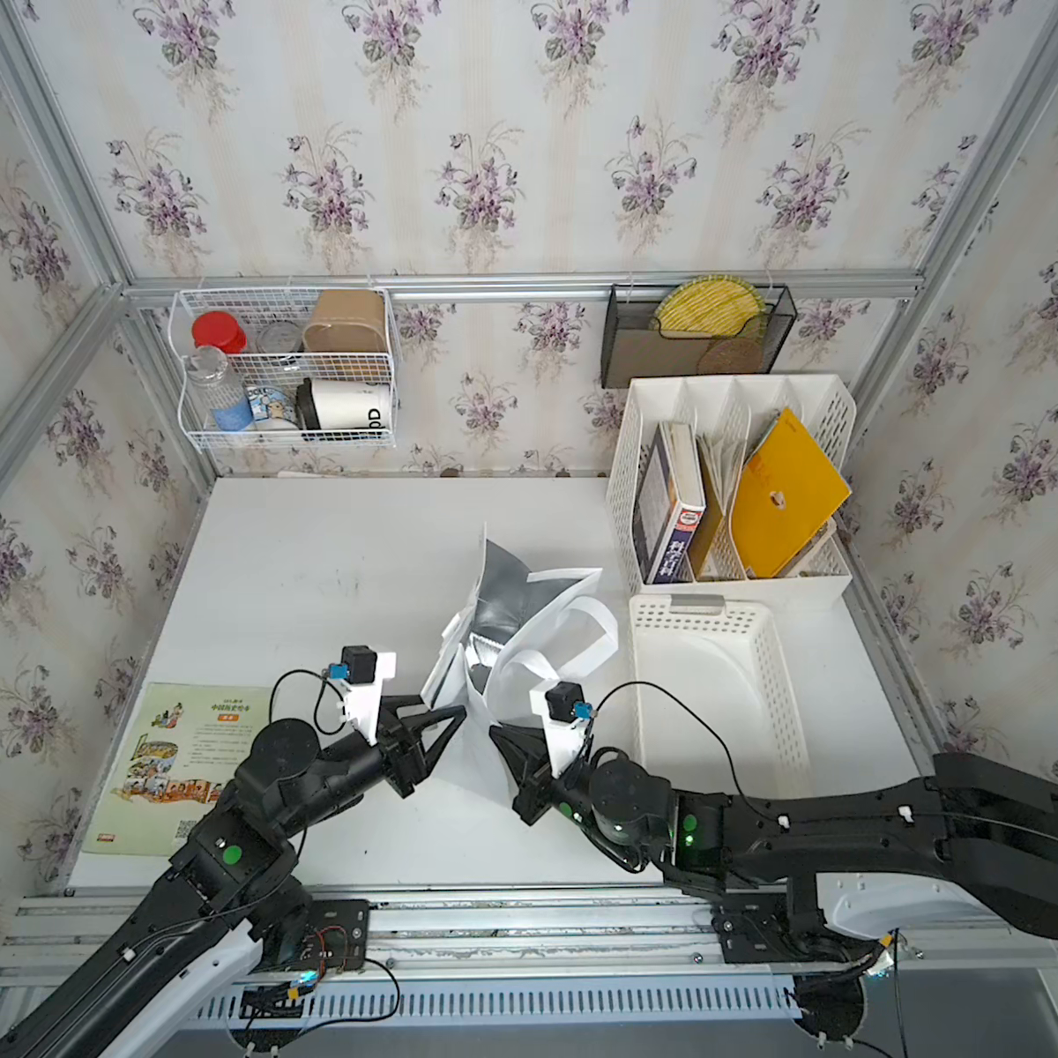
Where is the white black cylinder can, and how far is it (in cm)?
(338, 404), 95.1 cm
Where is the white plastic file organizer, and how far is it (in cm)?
(723, 488), 89.4 cm
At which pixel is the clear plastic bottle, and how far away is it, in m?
(218, 398), 0.928 m
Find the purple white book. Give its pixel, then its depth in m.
(666, 520), 0.890 m
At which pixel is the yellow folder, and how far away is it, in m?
(788, 490), 0.988 m
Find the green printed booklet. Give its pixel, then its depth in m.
(183, 744), 0.896 m
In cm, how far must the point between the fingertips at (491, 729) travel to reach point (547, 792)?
10.4
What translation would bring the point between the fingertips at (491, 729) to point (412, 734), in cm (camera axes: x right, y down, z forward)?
-7.6, -2.7, -10.5
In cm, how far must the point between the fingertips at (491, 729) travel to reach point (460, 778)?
15.4
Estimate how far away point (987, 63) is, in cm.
77.7
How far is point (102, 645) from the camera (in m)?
0.944
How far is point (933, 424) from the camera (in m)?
0.992
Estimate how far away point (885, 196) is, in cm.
89.6
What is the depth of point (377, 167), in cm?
86.2
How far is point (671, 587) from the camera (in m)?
0.962
